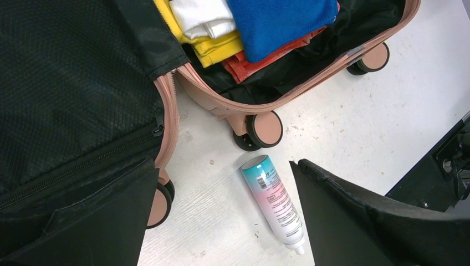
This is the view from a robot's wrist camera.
If the image is turned a quarter turn clockwise, does the white printed tube end up higher or lower than the caster wheel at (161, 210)? Format: JSON
=> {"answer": "lower"}
Suppose the image is mirrored top-to-bottom; is the white printed tube then positioned lower in it than the caster wheel? Format: JSON
=> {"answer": "yes"}
A box must be placed so both the caster wheel and the white printed tube are to its right in the image. Which one should it sit just beside, the caster wheel or the white printed tube? Format: JSON
=> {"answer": "the caster wheel"}
After applying np.flipud to the image, which would appear higher, the caster wheel or the white printed tube? Format: JSON
=> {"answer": "the caster wheel"}
